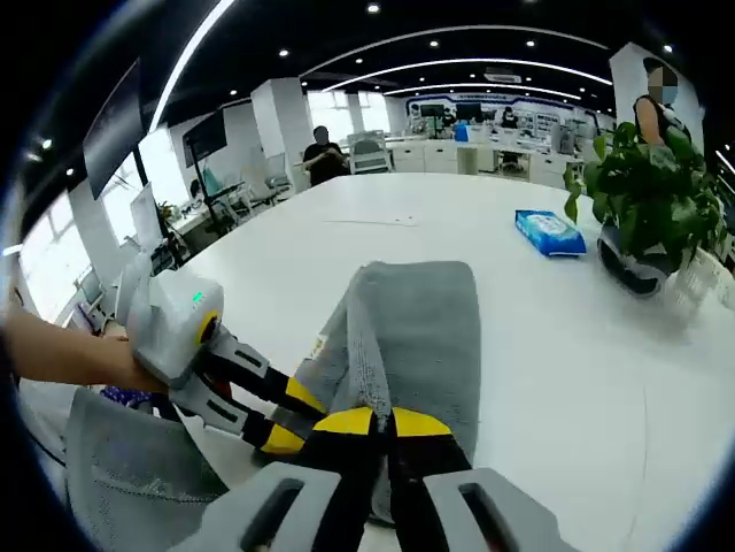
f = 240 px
Input: camera to pixel column 571, row 291 longer than camera to pixel column 471, row 200? (yes/no)
Output: No.
Input: How far away does pixel column 464, row 159 sit from the point where this was shot?
Output: Approximately 239.1 cm.
Input: quick q: pixel column 391, row 252 farther from cam than pixel column 271, row 101? (yes/no)
Output: No.
Input: I want to know how far pixel column 391, row 252 is from pixel column 464, row 159.
Output: Approximately 264.0 cm.
